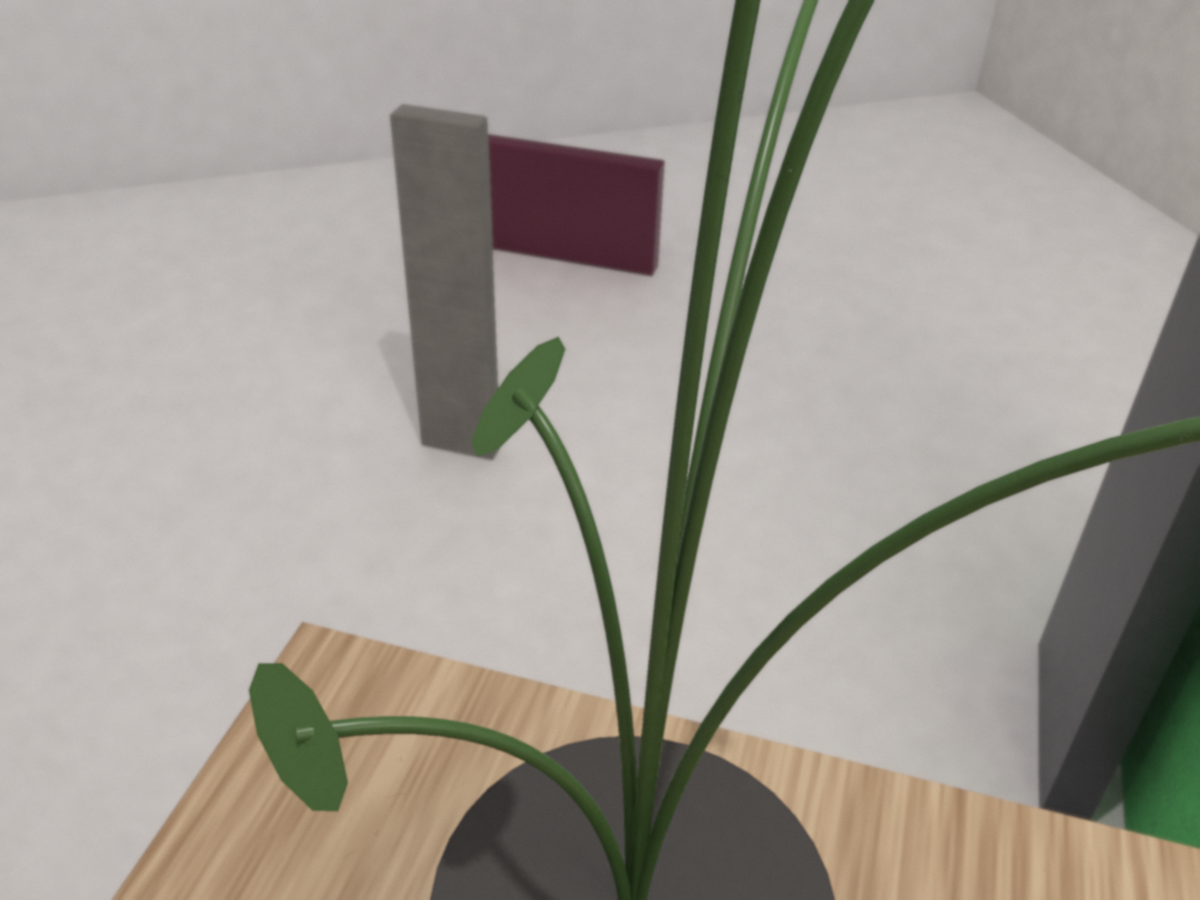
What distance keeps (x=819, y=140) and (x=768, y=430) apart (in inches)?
49.75

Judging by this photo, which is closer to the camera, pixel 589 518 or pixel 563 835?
pixel 589 518

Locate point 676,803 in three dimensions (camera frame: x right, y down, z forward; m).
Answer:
(0.019, 0.090, 0.288)

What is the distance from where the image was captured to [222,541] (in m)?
1.718

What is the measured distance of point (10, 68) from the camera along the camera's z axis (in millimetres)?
2405

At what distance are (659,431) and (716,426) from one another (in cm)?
173.6

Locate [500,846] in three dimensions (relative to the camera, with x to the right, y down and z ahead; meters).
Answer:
(-0.030, 0.118, 0.338)

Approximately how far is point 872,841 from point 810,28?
9.241 feet

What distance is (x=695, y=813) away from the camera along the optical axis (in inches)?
13.70

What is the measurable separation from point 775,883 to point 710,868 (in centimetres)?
1.9

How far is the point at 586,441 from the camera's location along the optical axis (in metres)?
1.929

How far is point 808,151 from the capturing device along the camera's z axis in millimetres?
193

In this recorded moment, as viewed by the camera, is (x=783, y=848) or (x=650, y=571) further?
(x=650, y=571)

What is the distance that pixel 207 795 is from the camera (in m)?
0.470

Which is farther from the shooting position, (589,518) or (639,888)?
(639,888)

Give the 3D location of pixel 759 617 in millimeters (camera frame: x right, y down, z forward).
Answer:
(228, 239, 1621)

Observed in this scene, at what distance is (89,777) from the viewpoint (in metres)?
1.389

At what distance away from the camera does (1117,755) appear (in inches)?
50.21

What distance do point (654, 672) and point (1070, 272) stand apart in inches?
95.12

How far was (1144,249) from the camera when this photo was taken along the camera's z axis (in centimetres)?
251.0

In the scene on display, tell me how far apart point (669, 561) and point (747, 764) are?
0.906 feet

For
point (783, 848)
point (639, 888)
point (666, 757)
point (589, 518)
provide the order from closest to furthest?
point (589, 518) → point (639, 888) → point (783, 848) → point (666, 757)

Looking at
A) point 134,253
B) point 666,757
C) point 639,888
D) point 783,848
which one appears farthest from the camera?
point 134,253
